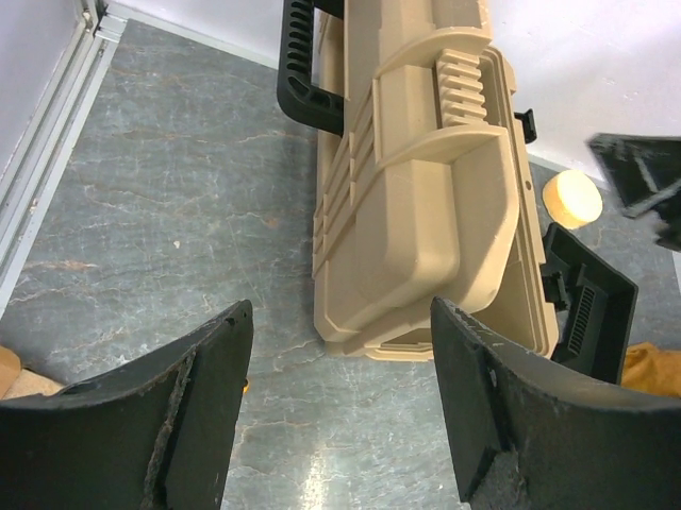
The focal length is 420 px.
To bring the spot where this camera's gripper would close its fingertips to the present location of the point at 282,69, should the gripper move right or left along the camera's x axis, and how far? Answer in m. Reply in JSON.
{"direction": "left", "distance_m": 0.043}

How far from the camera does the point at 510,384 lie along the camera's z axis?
0.078m

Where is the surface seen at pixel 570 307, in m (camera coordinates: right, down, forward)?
(0.372, 0.086, 0.688)

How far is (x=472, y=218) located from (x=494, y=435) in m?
0.104

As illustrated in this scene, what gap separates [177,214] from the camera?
537 mm

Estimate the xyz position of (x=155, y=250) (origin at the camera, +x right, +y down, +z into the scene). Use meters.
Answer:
(-0.236, -0.007, 0.514)

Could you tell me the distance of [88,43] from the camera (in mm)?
583

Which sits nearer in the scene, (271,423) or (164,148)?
(271,423)

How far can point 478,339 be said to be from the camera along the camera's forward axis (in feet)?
0.342

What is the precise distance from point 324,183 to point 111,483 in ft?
1.043

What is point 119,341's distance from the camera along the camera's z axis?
0.469 m

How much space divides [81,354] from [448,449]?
47.0 cm

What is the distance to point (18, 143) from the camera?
0.503m

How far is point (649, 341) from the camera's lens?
2.523ft

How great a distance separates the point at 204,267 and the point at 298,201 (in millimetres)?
163

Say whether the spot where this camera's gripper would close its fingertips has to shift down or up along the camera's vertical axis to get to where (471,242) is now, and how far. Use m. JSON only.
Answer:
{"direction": "up", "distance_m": 0.025}

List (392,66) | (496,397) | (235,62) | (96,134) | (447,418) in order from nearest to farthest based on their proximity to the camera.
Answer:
(496,397), (447,418), (392,66), (96,134), (235,62)

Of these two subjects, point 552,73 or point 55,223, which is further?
point 552,73

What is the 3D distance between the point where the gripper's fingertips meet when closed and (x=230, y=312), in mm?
39

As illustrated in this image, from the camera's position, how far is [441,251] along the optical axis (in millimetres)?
175

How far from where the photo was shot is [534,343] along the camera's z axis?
1.534 ft

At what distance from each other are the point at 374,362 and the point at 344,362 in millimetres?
43

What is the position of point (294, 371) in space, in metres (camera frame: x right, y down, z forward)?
(-0.067, 0.146, 0.526)

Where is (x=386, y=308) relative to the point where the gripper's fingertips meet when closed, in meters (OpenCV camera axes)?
(0.024, 0.009, 0.081)

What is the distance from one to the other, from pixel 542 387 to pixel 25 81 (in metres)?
0.645

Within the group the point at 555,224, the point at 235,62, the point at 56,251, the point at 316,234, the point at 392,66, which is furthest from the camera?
the point at 555,224
